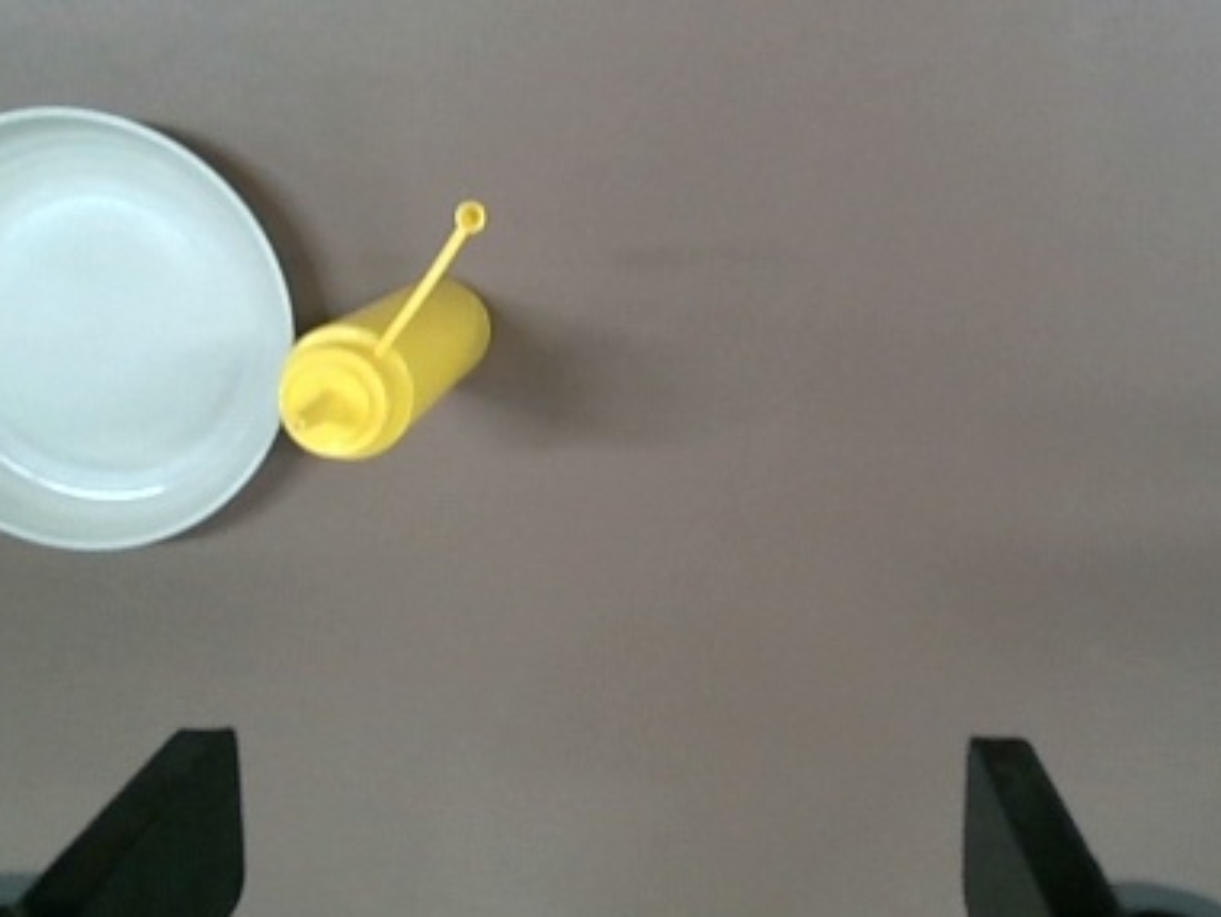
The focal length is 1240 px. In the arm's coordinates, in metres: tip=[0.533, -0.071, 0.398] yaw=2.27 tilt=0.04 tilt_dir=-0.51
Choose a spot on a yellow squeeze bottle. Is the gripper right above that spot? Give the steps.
Yellow squeeze bottle: pixel (363, 373)
Where the gripper would land: (699, 330)
Error right in the picture ≈ -0.108 m
Error up in the picture ≈ 0.008 m (as if seen from straight overhead; perspective puts the point's pixel below the landing spot)
Picture right, in the arm's axes = (cos(yaw), sin(yaw)) = (cos(2.27), sin(2.27)) = (-0.644, 0.765)
Picture up, in the arm's axes = (-sin(yaw), cos(yaw)) = (-0.765, -0.644)
Move = error right * picture right + error up * picture up = -0.108 * (-0.644, 0.765) + 0.008 * (-0.765, -0.644) = (0.063, -0.088) m
Target = tip + move = (0.533, -0.071) + (0.063, -0.088) = (0.596, -0.159) m
Distance to move = sqrt(0.063^2 + (-0.088)^2) = 0.108 m
Lined up (within 0.02 m)? 0.108 >= 0.02, so no
